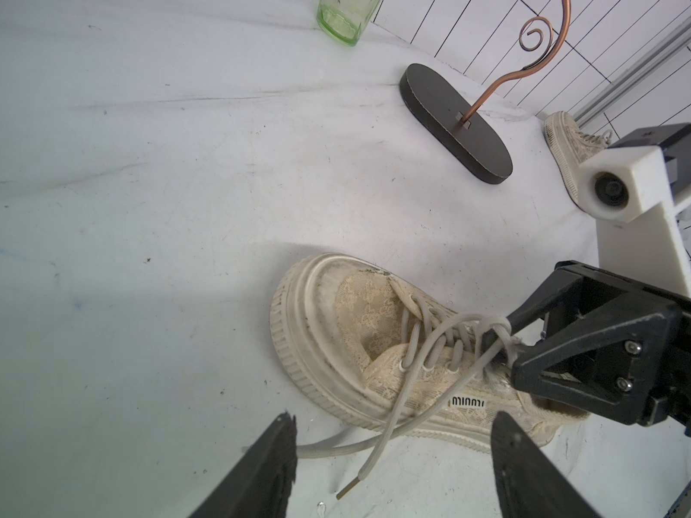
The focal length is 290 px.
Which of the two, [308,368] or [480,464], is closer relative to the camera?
[308,368]

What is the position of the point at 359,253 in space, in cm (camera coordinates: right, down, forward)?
(1.5, -0.4, 26.2)

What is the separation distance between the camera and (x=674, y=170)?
0.119m

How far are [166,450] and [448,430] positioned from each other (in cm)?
16.6

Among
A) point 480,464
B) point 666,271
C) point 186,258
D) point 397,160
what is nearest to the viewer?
point 666,271

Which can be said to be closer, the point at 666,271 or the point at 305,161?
the point at 666,271

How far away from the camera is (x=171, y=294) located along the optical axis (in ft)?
0.624

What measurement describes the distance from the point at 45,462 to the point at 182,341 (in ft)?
0.211

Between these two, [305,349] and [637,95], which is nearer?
[305,349]

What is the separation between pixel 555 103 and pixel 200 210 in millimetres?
821

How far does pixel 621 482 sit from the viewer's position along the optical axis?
29.2cm

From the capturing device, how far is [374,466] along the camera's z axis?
196 mm

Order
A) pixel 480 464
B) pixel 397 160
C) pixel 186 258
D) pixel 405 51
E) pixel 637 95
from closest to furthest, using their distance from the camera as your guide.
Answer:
pixel 186 258
pixel 480 464
pixel 397 160
pixel 405 51
pixel 637 95

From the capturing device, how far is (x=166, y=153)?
0.738ft

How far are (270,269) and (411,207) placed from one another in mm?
172

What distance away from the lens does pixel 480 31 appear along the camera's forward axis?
50.3 cm

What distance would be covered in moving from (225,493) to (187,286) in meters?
0.151

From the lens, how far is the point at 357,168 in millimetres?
306

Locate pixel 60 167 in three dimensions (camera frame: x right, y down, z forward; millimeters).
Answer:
(-164, -50, 195)

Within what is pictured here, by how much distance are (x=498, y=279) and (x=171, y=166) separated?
342 millimetres

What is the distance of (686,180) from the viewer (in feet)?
0.396

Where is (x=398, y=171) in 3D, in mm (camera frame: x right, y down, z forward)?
(65, -96, 335)

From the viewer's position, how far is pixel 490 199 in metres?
0.406
